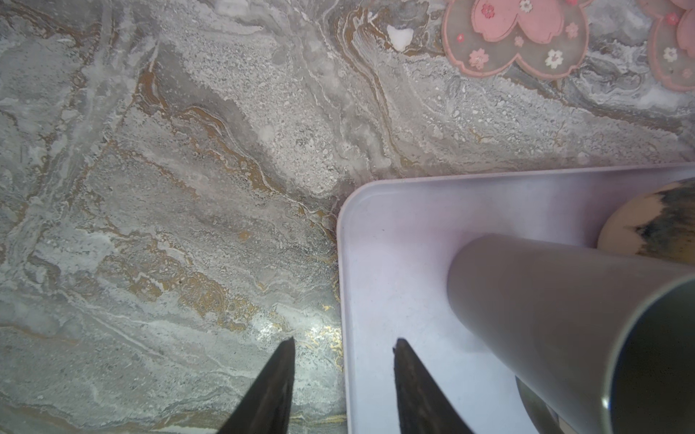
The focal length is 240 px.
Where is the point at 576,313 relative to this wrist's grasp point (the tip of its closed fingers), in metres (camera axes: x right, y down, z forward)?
(0.093, -0.014, 0.003)

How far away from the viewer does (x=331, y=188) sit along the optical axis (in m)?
0.192

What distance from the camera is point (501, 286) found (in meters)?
0.138

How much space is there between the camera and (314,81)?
189 mm

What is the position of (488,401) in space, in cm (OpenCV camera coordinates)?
(11.8, 14.5, 20.0)

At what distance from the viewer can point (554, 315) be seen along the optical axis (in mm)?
104

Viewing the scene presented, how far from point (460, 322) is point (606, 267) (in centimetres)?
11.4

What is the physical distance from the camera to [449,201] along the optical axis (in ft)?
0.635

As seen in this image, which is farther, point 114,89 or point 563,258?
point 114,89

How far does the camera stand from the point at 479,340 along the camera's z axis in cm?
19.8

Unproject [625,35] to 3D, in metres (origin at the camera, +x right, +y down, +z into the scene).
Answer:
(0.233, -0.137, 0.202)

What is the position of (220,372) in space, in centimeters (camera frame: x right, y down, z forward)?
(-9.7, 11.7, 19.1)

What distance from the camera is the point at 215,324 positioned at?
190mm

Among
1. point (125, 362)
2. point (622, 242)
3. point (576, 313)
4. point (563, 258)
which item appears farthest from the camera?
point (125, 362)

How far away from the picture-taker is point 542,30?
196mm

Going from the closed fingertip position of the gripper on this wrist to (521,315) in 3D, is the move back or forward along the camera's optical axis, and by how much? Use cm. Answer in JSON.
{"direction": "forward", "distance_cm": 2.6}

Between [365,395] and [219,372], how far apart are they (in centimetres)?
11.6

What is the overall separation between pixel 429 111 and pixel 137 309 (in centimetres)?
26.8

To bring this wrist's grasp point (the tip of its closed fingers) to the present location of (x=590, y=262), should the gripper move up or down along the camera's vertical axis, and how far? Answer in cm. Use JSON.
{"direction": "up", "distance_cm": 3.0}

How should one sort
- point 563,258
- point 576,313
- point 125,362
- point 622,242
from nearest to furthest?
point 576,313 → point 563,258 → point 622,242 → point 125,362

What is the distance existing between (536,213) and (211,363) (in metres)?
0.282

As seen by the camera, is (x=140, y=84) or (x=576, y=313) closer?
(x=576, y=313)

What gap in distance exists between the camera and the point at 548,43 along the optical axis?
19.7cm

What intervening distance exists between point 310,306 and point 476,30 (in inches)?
9.61

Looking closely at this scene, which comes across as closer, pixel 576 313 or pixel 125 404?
pixel 576 313

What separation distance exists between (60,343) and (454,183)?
1.055 ft

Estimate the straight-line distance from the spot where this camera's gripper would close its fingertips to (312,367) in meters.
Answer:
0.122
